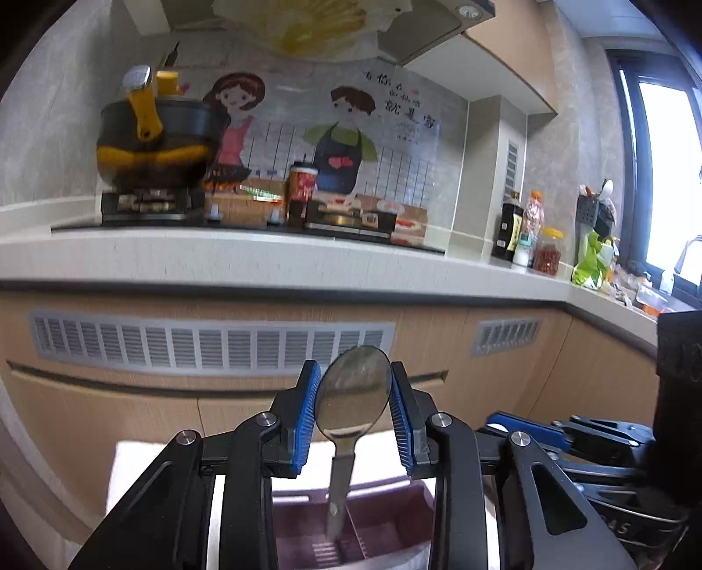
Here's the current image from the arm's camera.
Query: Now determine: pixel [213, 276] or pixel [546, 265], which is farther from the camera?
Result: Pixel [546, 265].
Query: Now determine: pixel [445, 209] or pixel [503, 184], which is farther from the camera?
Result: Pixel [445, 209].
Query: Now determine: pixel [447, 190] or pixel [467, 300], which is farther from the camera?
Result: Pixel [447, 190].
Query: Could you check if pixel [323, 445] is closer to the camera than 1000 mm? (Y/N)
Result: Y.
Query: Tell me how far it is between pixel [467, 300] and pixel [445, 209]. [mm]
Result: Approx. 718 mm.
